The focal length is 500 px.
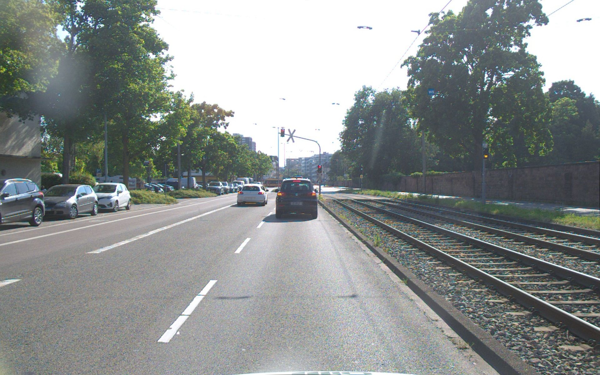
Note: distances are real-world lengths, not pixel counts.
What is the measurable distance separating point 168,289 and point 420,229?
11324mm

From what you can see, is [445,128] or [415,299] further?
[445,128]

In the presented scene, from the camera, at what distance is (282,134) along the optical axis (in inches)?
1904

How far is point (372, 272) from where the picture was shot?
8.53 metres

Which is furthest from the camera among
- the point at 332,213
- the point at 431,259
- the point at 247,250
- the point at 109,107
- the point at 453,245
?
the point at 109,107

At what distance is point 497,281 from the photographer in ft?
24.8

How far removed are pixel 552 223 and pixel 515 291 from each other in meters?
11.0

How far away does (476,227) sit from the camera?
16.9 m

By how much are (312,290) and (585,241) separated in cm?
942

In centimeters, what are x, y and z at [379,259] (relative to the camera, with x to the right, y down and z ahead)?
(147, 141, 993)

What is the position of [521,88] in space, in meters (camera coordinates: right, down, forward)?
(15.51, -6.54, 36.14)

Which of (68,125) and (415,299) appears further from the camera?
(68,125)

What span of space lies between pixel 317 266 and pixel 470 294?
2985 mm

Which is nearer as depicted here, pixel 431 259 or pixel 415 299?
pixel 415 299

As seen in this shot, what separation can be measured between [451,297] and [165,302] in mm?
3674

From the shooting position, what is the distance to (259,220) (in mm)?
19834

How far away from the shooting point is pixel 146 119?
122 ft

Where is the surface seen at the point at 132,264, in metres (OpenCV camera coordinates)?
(-3.09, 1.36, 9.06)

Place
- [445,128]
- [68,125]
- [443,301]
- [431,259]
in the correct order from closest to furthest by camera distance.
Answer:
[443,301] < [431,259] < [68,125] < [445,128]

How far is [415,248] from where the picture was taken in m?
11.9

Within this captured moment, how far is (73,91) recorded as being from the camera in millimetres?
26793

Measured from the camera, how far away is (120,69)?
29.4 meters

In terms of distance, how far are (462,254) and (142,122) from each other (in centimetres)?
3063
